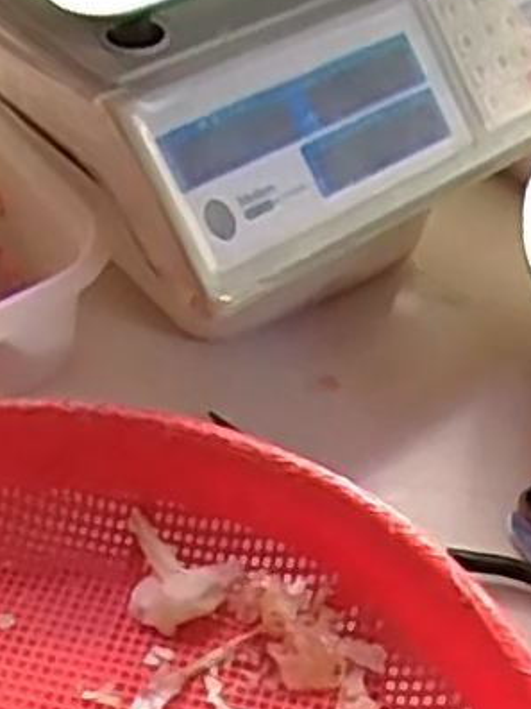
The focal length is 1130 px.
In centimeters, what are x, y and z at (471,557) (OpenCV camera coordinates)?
(10.4, 10.3, 56.2)

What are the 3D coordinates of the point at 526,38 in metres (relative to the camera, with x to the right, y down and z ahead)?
(0.151, -0.182, 0.650)

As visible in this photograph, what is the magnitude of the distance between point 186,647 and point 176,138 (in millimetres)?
242

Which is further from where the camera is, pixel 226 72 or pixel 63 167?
pixel 63 167

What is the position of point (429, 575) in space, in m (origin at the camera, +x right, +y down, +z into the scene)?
(0.073, 0.098, 0.492)

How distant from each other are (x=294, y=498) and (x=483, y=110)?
0.255m

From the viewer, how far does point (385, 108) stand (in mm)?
605

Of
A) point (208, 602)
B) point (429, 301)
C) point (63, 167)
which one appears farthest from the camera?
point (429, 301)

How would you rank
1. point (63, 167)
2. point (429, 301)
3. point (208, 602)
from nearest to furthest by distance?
1. point (208, 602)
2. point (63, 167)
3. point (429, 301)

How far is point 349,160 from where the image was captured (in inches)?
23.25

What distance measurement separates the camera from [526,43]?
650 millimetres

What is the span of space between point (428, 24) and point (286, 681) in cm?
35.8

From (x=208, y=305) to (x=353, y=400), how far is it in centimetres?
15.3

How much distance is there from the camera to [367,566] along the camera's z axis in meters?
0.515

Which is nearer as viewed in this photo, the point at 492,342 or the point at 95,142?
the point at 95,142

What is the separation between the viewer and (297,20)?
590 millimetres

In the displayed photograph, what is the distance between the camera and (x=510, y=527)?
0.598 metres

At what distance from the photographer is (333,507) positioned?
517 millimetres

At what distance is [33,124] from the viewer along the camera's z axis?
2.053ft

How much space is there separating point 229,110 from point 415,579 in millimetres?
246

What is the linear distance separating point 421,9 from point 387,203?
0.361 ft

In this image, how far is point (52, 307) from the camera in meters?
0.601
